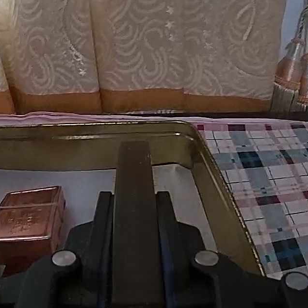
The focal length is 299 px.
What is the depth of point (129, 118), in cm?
33.1
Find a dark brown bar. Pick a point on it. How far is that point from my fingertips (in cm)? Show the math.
Where the fingertips would meet: pixel (133, 205), depth ≈ 12.9 cm
Dark brown bar: pixel (133, 226), depth ≈ 9.8 cm
Forward = object depth - fingertip depth = 9.8 - 12.9 = -3.1 cm
Right of the fingertips ≈ 0.0 cm
Down from the fingertips ≈ -0.1 cm
Distance = sqrt(forward^2 + right^2 + down^2) = sqrt((-3.1)^2 + 0.0^2 + (-0.1)^2) = 3.1 cm
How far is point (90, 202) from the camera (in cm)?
21.3
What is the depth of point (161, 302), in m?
0.071
